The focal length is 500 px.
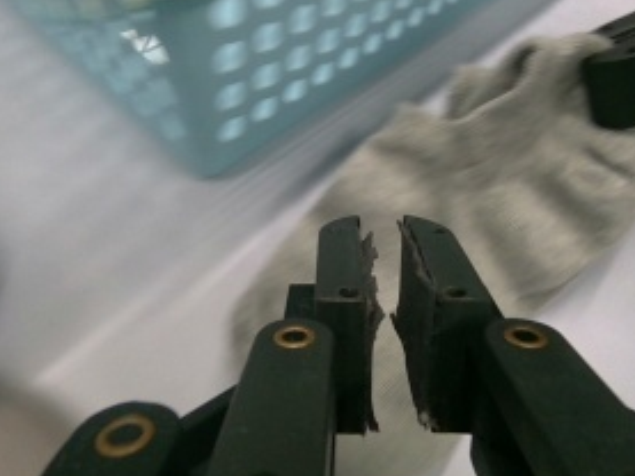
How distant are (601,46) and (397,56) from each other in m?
0.12

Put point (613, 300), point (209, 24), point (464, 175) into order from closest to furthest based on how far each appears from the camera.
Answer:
point (209, 24) → point (464, 175) → point (613, 300)

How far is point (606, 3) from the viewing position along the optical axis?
0.924 ft

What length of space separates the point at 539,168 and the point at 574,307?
5.6 cm

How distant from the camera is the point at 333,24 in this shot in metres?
0.17

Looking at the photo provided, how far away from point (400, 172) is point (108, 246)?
0.10 metres

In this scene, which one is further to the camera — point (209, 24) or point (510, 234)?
point (510, 234)

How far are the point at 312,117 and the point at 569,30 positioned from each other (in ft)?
0.53

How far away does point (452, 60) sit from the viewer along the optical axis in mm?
239

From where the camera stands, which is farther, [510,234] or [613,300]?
[613,300]

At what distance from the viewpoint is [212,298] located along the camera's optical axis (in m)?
0.16

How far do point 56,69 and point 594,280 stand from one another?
230 millimetres

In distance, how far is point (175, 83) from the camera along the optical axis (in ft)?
0.48

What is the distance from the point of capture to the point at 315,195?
0.19 meters

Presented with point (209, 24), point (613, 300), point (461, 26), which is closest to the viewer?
point (209, 24)

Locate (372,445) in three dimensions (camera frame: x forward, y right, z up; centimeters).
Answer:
(13.2, 1.5, -5.5)

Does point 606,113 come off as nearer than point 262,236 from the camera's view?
Yes

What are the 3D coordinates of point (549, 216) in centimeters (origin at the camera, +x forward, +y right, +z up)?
(15.0, 7.1, 0.7)

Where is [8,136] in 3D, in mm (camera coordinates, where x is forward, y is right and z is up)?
(189, -117, 39)

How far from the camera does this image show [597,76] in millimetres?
127

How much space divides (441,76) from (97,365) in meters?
0.19

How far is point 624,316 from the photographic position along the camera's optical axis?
0.564 ft

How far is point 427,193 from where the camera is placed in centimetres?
15.3
